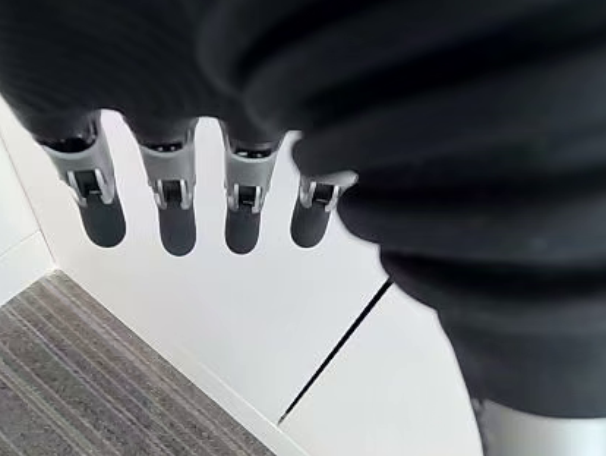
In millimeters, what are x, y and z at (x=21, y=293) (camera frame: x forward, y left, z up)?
(671, 446, -103)

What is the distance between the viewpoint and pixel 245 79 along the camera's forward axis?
0.067m

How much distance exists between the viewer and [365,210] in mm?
71

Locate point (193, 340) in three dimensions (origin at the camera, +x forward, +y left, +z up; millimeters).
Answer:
(546, 140, -143)

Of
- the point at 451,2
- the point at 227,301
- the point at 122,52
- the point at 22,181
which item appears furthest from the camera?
the point at 22,181

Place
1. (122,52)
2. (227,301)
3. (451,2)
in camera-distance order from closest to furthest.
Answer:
(451,2) < (122,52) < (227,301)

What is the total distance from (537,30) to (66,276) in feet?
2.565

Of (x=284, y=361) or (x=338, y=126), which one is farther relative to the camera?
(x=284, y=361)

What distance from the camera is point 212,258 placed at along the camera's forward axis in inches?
15.42

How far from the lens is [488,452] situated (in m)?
0.081

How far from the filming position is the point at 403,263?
0.074m

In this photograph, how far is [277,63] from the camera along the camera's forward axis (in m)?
0.062

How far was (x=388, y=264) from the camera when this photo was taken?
3.03 inches

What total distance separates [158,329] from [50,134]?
54.2cm

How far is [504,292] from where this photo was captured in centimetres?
6.2

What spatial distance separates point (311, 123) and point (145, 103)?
0.109 ft

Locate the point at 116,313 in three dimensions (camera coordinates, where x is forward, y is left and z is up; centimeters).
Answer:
(67.0, 29.4, -13.2)

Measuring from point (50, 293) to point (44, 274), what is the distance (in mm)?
31

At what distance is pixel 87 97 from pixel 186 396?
630 mm

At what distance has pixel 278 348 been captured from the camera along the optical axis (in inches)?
16.56

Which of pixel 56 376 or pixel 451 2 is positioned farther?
pixel 56 376

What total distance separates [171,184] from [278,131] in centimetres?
8.5

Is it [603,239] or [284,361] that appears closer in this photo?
[603,239]
